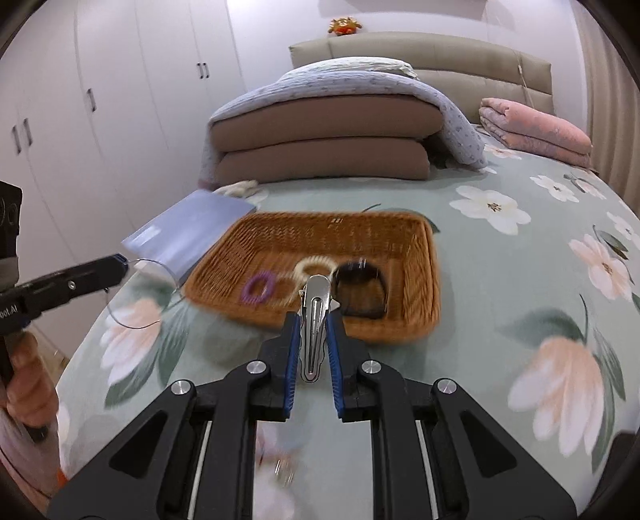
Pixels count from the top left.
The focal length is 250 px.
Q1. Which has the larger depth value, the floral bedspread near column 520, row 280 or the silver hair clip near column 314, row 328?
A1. floral bedspread

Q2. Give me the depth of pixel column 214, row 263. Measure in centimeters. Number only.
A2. 32.5

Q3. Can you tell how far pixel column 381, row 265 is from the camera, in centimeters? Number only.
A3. 32.9

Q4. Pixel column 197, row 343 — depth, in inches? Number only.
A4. 11.2

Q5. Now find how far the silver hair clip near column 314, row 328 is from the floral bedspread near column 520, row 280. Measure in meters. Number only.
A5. 0.335

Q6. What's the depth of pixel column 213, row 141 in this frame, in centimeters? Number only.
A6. 63.8

